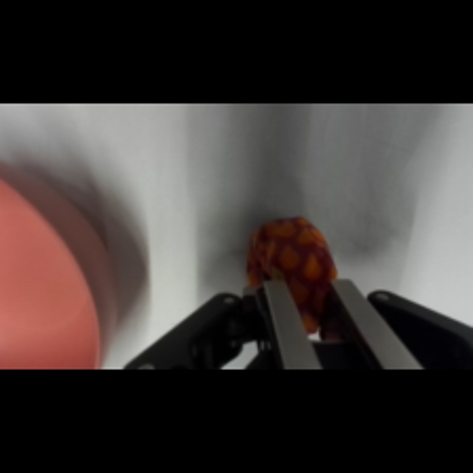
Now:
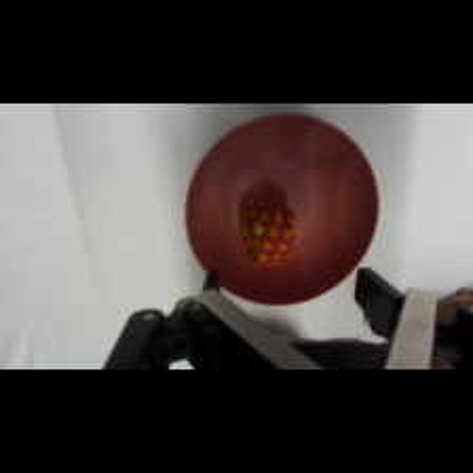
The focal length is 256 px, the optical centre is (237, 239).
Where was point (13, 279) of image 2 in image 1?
out of view
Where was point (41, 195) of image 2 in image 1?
out of view
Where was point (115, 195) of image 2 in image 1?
out of view
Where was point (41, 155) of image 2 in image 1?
out of view
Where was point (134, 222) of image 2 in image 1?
out of view
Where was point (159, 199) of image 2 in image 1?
out of view
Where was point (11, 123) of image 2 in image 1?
out of view
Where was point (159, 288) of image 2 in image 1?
out of view
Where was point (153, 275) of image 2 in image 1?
out of view
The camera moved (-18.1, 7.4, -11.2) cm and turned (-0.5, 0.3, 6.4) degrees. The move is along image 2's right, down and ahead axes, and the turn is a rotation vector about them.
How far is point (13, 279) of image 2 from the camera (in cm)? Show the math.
In image 1: out of view, so can't triangulate
Estimated depth ≈ 30.2 cm
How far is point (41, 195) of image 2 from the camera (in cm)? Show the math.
In image 1: out of view, so can't triangulate
Estimated depth ≈ 27.8 cm
